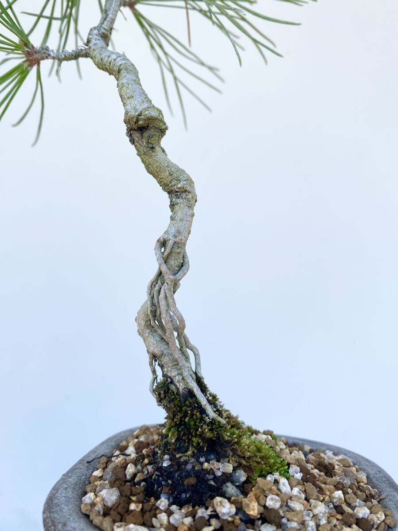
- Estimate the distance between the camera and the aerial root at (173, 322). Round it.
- Approximately 24 cm
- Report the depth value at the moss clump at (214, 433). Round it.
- Approximately 23 cm
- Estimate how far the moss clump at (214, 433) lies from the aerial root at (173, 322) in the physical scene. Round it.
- Approximately 4 cm
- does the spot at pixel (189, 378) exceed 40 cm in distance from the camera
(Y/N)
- N
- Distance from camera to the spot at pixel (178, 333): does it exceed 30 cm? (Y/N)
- N
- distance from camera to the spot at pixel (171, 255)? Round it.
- Approximately 24 cm
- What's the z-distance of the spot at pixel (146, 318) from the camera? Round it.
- Approximately 24 cm
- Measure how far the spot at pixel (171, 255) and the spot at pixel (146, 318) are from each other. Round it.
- Approximately 2 cm
